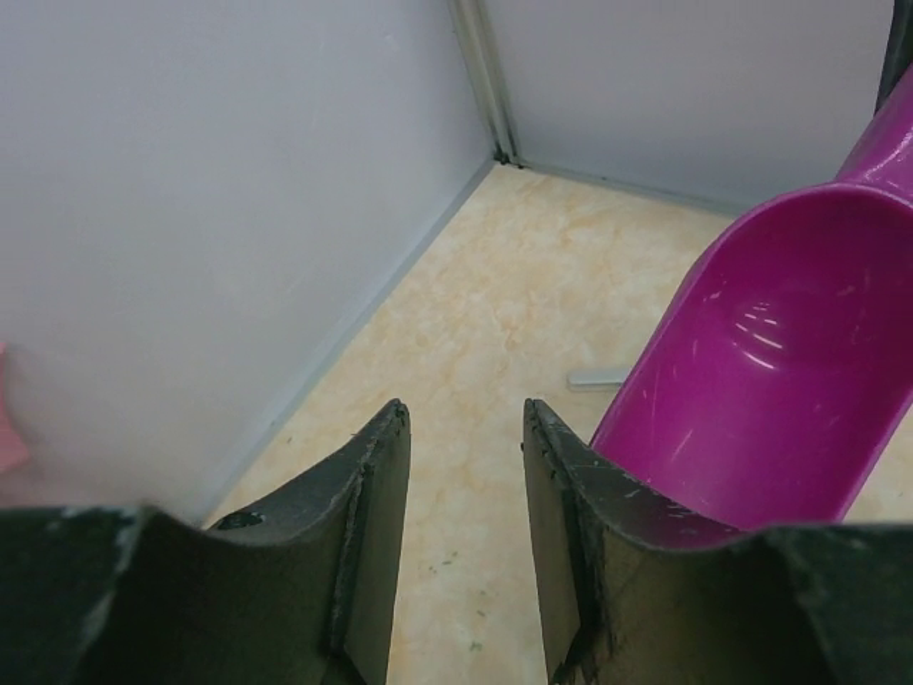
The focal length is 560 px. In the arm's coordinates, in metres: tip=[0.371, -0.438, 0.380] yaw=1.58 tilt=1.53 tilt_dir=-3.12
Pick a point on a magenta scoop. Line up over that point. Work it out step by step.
Magenta scoop: at (759, 407)
Where the gripper would land: (611, 645)
Offset right in the picture ≈ 0.075 m
Offset up in the picture ≈ 0.001 m
Picture right, in the arm's axes = (cos(yaw), sin(yaw)) = (cos(1.58), sin(1.58)) = (-0.009, 1.000)
Picture up, in the arm's axes = (-sin(yaw), cos(yaw)) = (-1.000, -0.009)
Move = offset right × picture right + offset up × picture up = 0.075 × (-0.009, 1.000) + 0.001 × (-1.000, -0.009) = (-0.002, 0.075) m
New position = tip + move = (0.371, -0.438) + (-0.002, 0.075) = (0.369, -0.363) m
Length of the move = √((-0.002)² + 0.075²) = 0.075 m
Lined up already (within 0.02 m)? 0.075 ≥ 0.02, so no
